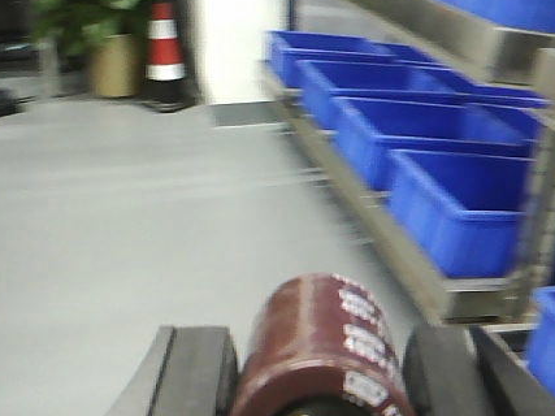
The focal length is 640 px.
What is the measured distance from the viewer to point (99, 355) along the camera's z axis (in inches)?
64.50

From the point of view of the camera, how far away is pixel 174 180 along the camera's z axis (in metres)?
2.57

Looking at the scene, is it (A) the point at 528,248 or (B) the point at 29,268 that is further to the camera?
(B) the point at 29,268

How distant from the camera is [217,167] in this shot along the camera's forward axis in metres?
2.67

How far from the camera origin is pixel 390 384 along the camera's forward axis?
10.8cm

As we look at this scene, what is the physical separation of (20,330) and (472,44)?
1.32 m

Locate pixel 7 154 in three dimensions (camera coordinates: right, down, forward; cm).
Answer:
(-118.1, -23.8, 289.4)

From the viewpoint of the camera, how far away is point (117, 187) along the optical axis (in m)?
2.52

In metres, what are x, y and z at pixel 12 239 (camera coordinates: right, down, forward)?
(-0.858, 0.103, 2.146)

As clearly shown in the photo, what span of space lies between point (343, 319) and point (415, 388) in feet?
0.06

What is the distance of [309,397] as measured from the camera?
0.347ft

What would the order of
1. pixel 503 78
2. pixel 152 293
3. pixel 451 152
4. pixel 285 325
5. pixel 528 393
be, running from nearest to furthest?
pixel 528 393 < pixel 285 325 < pixel 503 78 < pixel 451 152 < pixel 152 293

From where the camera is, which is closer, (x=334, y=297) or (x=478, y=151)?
(x=334, y=297)

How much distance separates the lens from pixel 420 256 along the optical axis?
149.6 centimetres

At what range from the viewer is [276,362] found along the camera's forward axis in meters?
0.11

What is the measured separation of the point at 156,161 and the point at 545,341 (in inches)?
78.31

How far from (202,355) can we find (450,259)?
131.4 cm
